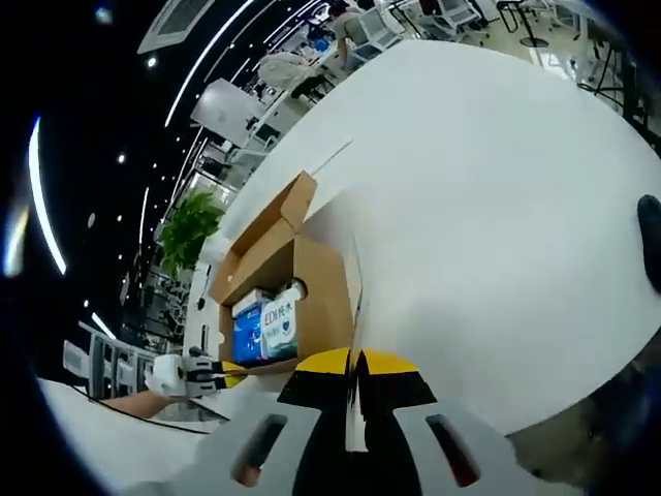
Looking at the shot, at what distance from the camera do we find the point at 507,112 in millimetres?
209

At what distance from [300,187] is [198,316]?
1096 millimetres

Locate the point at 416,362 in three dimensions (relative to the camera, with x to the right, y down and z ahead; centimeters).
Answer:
(7.4, 11.6, 20.3)

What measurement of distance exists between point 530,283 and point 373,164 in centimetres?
31.8

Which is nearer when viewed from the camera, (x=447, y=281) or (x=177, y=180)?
(x=447, y=281)

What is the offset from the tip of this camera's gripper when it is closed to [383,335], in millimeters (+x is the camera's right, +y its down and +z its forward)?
(31, 42, 115)

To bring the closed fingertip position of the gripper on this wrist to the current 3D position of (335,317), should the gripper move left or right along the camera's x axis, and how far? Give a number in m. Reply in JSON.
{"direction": "left", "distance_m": 0.025}

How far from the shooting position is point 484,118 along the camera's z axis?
0.237 meters

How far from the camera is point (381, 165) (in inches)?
14.02

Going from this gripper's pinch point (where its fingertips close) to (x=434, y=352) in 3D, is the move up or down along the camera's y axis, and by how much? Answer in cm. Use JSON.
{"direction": "down", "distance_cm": 4.7}

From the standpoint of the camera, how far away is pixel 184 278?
4431 millimetres

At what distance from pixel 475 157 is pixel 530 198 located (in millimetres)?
97

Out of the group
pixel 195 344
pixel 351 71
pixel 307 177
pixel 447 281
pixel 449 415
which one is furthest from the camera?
pixel 351 71

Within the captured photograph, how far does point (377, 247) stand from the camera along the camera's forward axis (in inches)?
11.74

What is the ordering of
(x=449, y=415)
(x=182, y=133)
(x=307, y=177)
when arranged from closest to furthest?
(x=449, y=415) < (x=307, y=177) < (x=182, y=133)

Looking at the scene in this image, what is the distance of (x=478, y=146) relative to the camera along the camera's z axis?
0.234 metres

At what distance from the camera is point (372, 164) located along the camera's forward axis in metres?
0.376

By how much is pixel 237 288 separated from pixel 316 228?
192 mm

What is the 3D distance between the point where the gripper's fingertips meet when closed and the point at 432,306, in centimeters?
11.9

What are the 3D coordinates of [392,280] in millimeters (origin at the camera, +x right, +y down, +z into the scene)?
(56, 34, 262)

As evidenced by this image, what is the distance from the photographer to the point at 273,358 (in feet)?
0.946

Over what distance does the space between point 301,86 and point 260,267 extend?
2.609 meters

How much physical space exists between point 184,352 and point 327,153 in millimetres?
1639

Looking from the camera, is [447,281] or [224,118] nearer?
[447,281]

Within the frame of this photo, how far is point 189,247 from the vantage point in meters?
0.674

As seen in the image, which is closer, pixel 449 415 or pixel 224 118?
pixel 449 415

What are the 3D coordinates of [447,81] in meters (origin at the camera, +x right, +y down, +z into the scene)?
(0.213, -0.364, 0.318)
